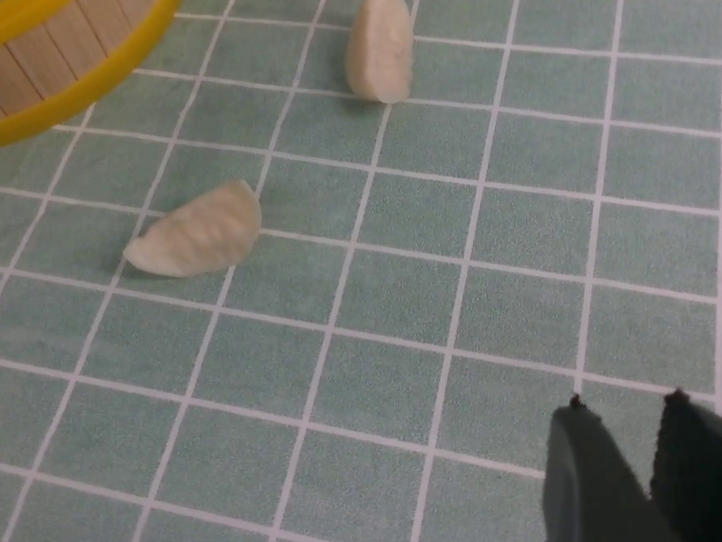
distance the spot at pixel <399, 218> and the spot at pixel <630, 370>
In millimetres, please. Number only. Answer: 111
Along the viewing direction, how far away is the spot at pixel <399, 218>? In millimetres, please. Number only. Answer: 321
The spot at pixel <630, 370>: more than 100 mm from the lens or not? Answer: yes
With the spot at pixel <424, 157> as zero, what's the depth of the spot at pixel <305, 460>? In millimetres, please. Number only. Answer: -62
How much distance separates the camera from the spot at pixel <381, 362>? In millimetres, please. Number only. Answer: 289
